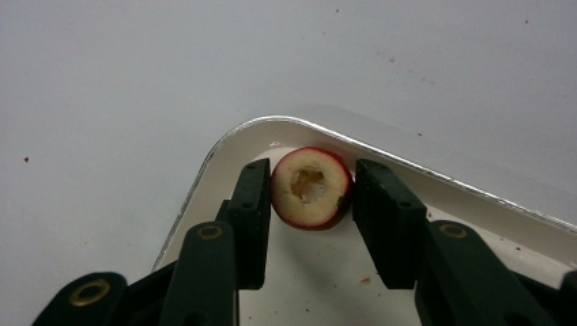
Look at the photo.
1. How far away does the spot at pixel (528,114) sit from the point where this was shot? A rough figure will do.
10 cm
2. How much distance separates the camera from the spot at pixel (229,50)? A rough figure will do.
14 cm
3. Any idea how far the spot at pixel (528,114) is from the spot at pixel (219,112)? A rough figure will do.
12 cm
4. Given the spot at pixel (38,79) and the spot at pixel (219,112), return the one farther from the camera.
the spot at pixel (38,79)
